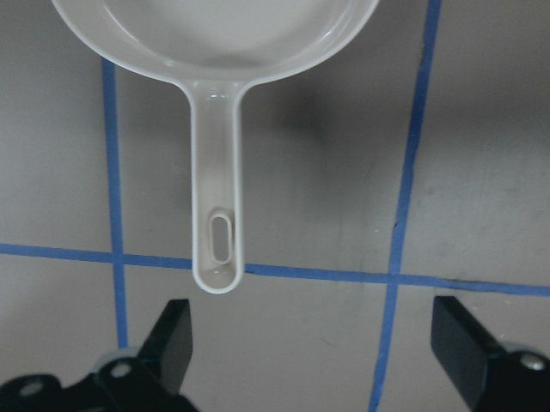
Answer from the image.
Seen from the camera, point (369, 218) lies at a depth of 13.2in.
From point (76, 233) to point (351, 59) it is 10.4in.
Of point (478, 382) and point (518, 194), the more distant from the viewpoint is point (518, 194).
Point (468, 202) sits 13.0in from the camera.
